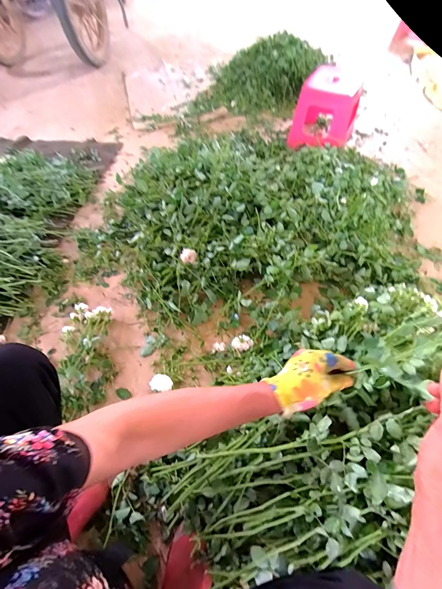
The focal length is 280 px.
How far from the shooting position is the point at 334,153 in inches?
40.67

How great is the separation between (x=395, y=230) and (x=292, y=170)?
0.428 meters

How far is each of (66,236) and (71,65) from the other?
161.9 cm

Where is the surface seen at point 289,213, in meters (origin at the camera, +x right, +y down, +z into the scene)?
(0.226, -0.266, 0.920)

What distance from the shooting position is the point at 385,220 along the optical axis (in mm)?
1006

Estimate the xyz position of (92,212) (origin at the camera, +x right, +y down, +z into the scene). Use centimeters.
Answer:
(-50.7, -32.4, 110.1)

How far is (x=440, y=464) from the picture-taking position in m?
0.224

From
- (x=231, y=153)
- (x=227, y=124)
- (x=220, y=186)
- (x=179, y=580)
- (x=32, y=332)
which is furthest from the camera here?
(x=227, y=124)

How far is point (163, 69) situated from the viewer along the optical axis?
193.2 cm

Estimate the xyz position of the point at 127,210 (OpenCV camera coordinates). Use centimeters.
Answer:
(-33.4, -29.8, 99.4)

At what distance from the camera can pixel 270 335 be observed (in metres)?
0.799

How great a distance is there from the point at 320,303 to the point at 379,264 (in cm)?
23.6

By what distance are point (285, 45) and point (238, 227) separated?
4.369 feet

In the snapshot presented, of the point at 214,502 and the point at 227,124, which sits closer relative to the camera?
the point at 214,502

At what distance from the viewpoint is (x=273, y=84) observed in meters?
1.612

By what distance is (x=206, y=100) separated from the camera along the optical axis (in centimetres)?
163.4

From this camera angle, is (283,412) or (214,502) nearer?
(283,412)

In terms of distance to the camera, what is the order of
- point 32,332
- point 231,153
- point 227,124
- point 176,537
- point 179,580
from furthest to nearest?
point 227,124 > point 231,153 > point 32,332 > point 176,537 > point 179,580

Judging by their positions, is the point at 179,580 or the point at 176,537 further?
the point at 176,537

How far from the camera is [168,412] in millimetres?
351

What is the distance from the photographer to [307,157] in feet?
3.588

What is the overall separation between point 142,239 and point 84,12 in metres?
1.935

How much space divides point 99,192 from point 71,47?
5.171 ft
